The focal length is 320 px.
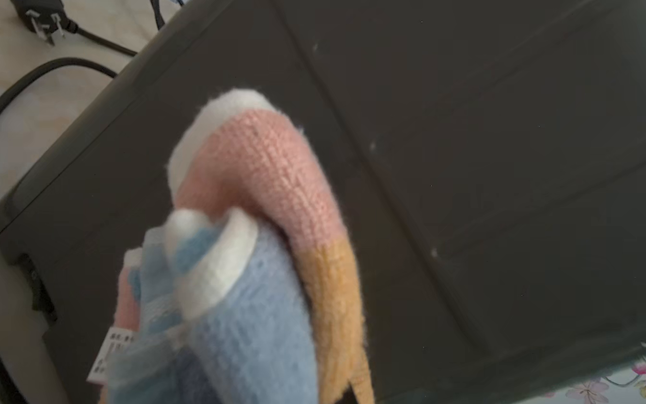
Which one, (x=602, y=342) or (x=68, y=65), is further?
(x=68, y=65)

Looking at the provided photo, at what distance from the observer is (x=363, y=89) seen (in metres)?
0.107

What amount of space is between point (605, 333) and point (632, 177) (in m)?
0.045

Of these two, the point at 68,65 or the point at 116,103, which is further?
the point at 68,65

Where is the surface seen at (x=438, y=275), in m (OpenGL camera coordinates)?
(0.038, -0.022, -0.115)

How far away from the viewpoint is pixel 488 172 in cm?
10.6

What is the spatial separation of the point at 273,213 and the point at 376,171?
5.8 cm

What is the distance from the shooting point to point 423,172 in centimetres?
10.9

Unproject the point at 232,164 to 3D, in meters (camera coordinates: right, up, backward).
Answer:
(-0.018, 0.007, -0.062)

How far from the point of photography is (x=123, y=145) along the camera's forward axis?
0.129 metres

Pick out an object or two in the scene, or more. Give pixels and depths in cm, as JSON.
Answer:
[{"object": "plug", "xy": [39, 11], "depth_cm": 21.8}, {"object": "pastel knitted cloth", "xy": [252, 285], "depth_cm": 5.7}]

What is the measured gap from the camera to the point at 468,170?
0.107 m

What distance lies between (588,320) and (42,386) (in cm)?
23.0

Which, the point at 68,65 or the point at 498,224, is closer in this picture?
the point at 498,224

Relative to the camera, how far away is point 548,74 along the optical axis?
9.7 centimetres

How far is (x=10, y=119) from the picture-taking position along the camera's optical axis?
190 mm

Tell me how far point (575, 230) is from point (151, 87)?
6.06 inches

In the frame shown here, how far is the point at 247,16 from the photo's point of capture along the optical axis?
0.355ft
